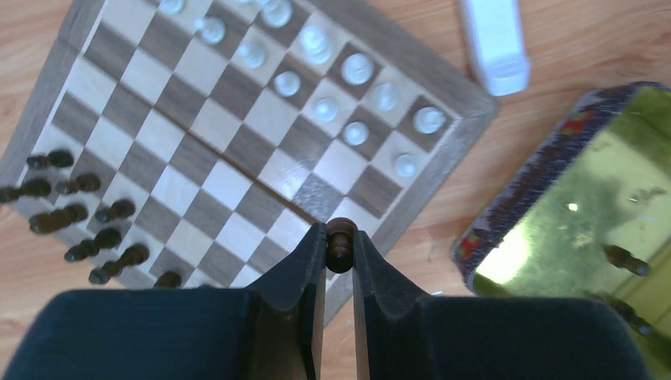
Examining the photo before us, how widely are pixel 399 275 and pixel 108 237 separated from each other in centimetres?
26.4

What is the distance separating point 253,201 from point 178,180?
60mm

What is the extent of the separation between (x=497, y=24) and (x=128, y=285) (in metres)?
0.35

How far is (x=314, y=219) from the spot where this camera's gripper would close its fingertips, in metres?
0.11

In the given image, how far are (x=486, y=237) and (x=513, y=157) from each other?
0.07m

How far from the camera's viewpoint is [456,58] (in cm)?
25.2

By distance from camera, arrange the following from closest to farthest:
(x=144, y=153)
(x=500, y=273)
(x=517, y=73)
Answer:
(x=517, y=73) → (x=144, y=153) → (x=500, y=273)

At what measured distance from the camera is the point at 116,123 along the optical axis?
0.26 meters

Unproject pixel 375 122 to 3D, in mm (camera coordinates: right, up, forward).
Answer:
(24, 50, 241)

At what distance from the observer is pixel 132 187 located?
265 mm

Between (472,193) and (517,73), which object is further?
(472,193)

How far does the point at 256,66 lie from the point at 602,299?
1.069ft

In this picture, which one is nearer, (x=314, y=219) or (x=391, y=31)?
(x=391, y=31)

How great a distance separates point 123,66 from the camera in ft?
0.81

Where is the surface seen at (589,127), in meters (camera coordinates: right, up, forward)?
(0.156, 0.042, 0.213)

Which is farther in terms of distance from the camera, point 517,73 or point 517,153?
point 517,153

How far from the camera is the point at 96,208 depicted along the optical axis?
272 mm

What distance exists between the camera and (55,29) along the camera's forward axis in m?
0.27

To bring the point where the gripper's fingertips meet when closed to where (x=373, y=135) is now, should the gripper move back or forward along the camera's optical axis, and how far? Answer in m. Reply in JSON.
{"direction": "forward", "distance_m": 0.094}

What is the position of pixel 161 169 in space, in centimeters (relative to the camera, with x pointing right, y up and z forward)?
(-13.7, 1.8, 26.0)

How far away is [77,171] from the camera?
26.6cm

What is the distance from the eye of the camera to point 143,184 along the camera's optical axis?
0.864ft

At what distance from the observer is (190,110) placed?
24.9cm

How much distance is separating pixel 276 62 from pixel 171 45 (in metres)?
0.08

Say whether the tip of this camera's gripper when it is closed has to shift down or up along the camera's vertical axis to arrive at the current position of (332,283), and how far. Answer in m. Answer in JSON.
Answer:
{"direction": "down", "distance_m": 0.052}

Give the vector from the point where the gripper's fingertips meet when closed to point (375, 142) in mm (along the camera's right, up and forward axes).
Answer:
(25, 55, 94)

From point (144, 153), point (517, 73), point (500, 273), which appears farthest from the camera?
point (500, 273)
